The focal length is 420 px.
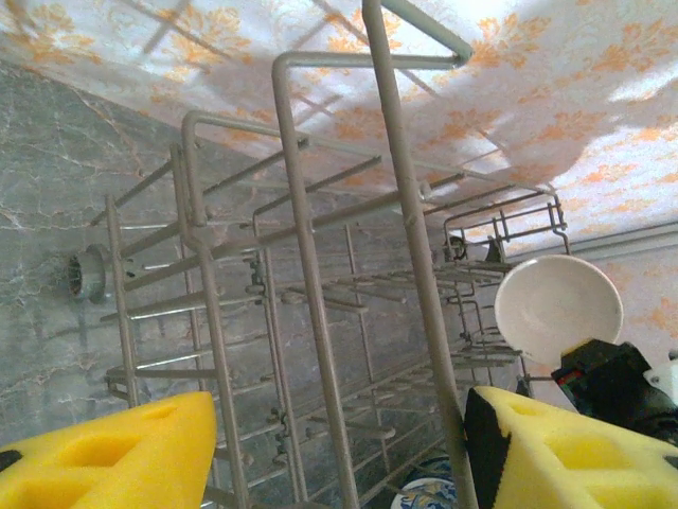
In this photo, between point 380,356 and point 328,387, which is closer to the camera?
point 328,387

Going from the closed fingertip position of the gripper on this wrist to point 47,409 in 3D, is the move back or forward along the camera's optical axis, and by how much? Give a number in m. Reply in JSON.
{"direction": "forward", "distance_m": 0.143}

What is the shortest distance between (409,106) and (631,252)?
1.827ft

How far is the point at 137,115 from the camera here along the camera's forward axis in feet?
1.027

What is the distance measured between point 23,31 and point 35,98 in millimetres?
40

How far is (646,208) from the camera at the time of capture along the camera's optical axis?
58.0cm

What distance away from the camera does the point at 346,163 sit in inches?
16.46

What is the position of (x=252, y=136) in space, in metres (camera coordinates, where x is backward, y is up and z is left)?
(-0.358, 0.103, 0.070)

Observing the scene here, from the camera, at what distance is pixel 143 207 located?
30.1 cm

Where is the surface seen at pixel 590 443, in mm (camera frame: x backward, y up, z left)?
(-69, -32, -43)

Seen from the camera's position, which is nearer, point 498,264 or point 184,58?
point 184,58

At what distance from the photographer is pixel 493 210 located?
1.822ft

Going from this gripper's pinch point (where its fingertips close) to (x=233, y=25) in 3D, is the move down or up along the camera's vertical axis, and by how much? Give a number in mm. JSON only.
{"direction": "up", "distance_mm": 170}

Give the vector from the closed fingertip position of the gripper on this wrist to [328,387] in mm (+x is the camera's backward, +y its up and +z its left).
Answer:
(-18, -1, 3)

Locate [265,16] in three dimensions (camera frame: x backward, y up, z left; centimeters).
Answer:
(-23.9, 13.8, 4.0)

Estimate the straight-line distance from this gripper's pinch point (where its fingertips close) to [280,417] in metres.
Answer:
0.272

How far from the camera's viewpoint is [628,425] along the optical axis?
301 millimetres

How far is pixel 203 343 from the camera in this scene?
313mm

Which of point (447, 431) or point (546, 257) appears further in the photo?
point (546, 257)

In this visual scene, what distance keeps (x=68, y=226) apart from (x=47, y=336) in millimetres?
69

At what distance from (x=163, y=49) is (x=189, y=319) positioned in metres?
0.184

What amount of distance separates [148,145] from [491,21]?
251 mm

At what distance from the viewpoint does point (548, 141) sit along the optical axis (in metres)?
0.394

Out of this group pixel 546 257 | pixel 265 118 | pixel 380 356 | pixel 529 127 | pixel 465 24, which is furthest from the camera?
pixel 380 356

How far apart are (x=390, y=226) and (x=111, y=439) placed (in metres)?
0.472

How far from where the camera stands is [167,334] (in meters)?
0.295

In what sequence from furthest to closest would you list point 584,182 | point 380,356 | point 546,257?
point 584,182 → point 380,356 → point 546,257
